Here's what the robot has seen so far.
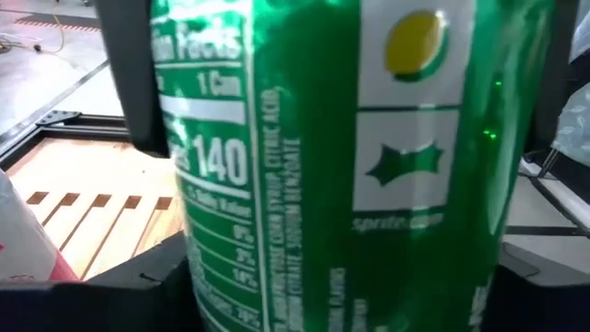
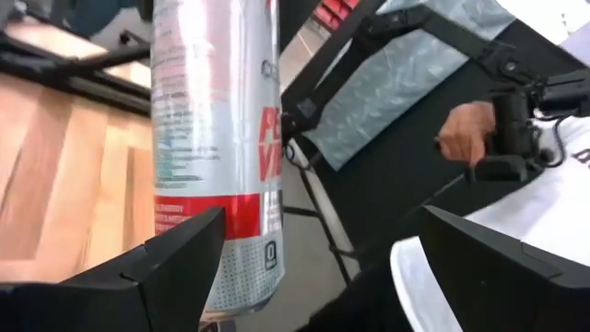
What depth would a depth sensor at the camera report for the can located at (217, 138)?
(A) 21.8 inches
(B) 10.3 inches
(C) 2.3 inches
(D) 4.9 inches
(D) 4.9 inches
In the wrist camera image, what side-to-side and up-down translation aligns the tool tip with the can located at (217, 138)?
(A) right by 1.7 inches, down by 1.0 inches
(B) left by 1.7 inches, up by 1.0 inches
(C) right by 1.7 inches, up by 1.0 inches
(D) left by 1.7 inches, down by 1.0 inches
(B) left by 1.7 inches, up by 1.0 inches
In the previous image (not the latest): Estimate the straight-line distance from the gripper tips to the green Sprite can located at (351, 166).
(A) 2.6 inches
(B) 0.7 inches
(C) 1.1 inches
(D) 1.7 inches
(A) 2.6 inches
